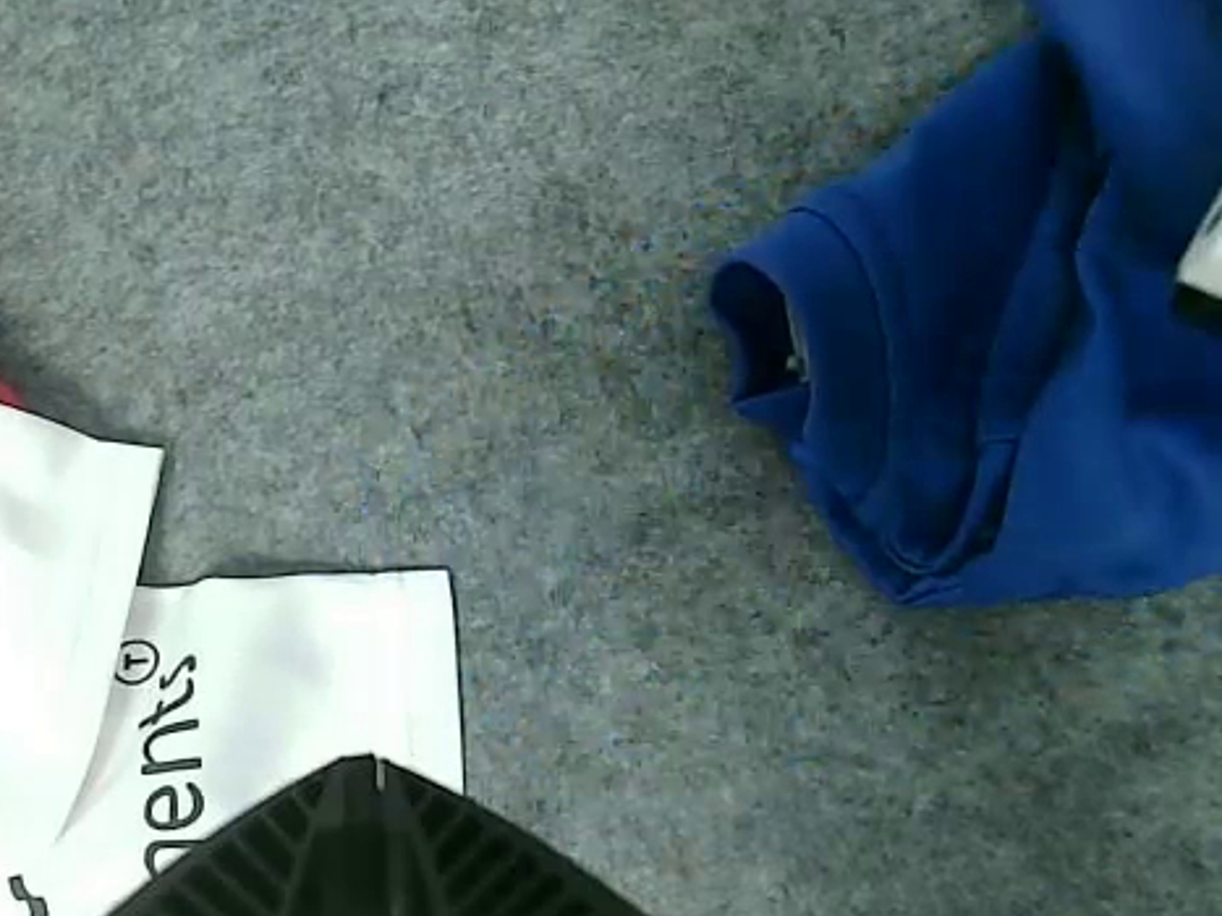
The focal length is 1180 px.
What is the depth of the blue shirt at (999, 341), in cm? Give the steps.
Actual size ≈ 11.4 cm
Endpoints: (999, 56), (999, 600)
Size in pixels = 600 − 56 = 544 px
Distance = focal length × actual size ÷ size in pixels = 1180 × 11.4 ÷ 544 = 24.7 cm
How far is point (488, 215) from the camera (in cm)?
28.2
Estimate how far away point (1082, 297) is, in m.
0.24
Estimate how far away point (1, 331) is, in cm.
30.4
